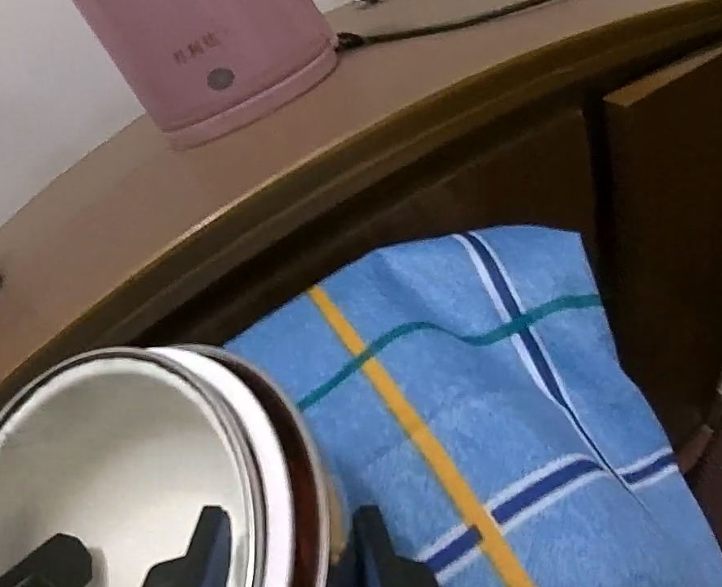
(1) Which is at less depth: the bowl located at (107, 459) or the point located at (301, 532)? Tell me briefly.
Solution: Going with the point located at (301, 532).
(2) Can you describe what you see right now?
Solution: I see round metal-rimmed containers near my gripper, a blue cloth with yellow, green, navy and white stripes, and a pink appliance with a cord on a curved brown wooden surface.
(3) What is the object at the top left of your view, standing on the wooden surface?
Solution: A pink appliance, probably an electric kettle
